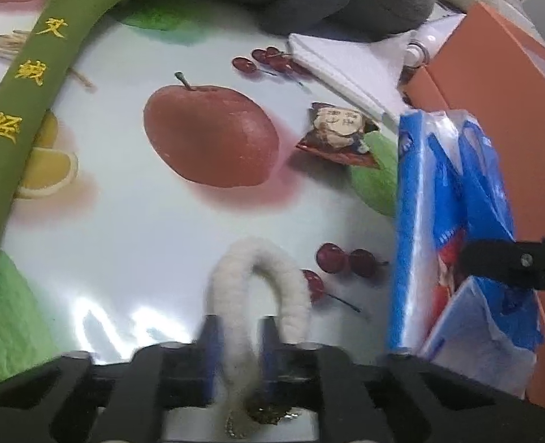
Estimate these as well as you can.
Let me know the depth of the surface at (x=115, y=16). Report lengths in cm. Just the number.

27.1

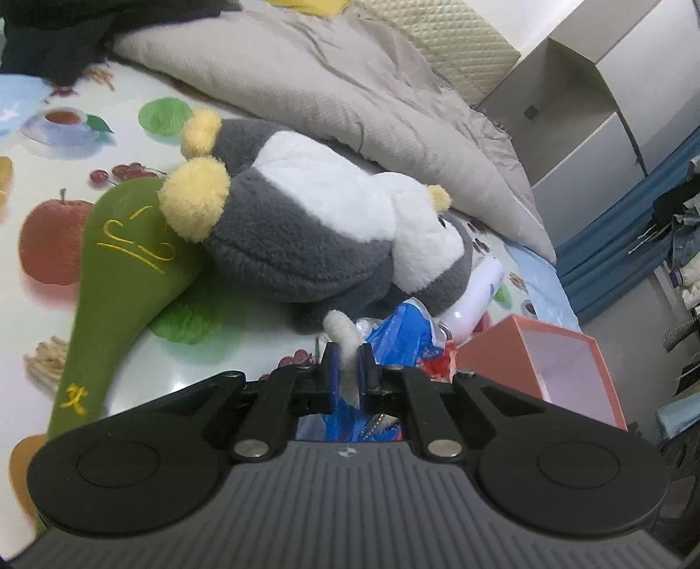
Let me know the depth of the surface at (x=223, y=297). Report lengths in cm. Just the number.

25.3

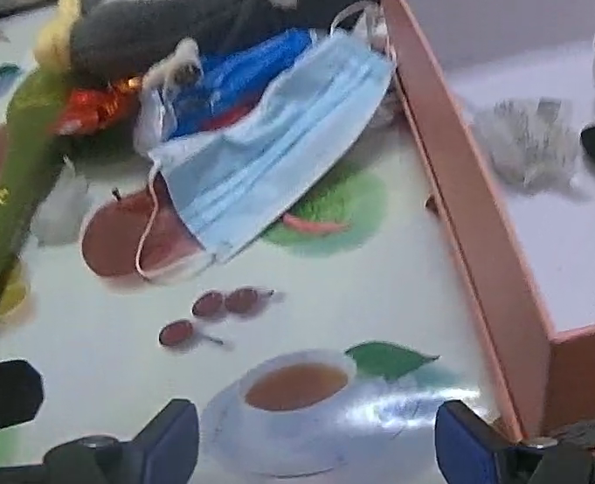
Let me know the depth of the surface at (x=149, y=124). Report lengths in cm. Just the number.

43.7

